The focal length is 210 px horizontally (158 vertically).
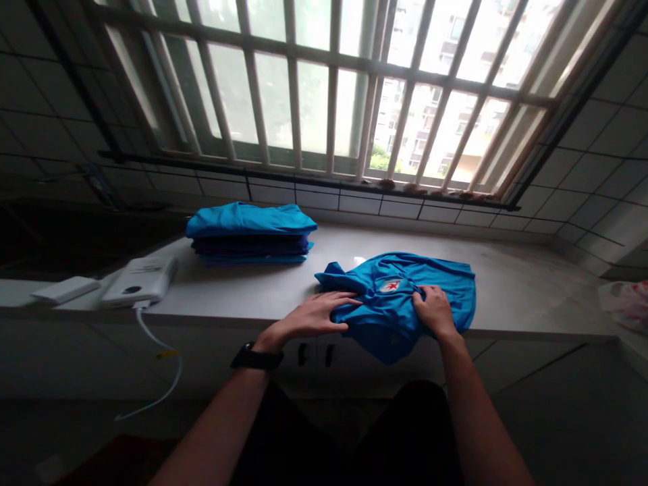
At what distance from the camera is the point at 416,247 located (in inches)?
27.58

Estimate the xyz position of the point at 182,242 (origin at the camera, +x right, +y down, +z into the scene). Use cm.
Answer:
(-31.4, 0.2, 60.2)

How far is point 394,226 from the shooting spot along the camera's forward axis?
0.814m

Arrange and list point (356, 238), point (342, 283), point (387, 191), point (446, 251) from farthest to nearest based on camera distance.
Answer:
point (356, 238), point (387, 191), point (446, 251), point (342, 283)

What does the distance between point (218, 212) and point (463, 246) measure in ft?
2.402

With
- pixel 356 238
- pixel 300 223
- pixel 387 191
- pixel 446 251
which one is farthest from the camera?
pixel 356 238

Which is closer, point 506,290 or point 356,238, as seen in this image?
point 506,290

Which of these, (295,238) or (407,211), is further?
(407,211)

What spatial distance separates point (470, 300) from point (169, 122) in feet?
3.351

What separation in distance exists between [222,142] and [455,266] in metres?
0.845

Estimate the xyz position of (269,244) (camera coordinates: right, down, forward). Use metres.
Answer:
(-0.119, 0.007, 0.549)

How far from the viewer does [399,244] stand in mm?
745

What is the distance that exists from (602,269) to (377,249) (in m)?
0.768

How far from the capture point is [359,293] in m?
0.436

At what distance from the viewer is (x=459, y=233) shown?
0.771 meters

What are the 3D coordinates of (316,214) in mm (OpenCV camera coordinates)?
(-21, -140, 852)

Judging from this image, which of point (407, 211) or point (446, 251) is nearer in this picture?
point (446, 251)

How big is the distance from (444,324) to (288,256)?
1.290ft

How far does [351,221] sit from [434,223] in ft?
1.087

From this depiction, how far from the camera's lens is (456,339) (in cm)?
29.0

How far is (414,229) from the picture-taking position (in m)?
0.807

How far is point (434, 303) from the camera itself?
0.350 metres

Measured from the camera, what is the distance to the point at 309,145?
0.761m
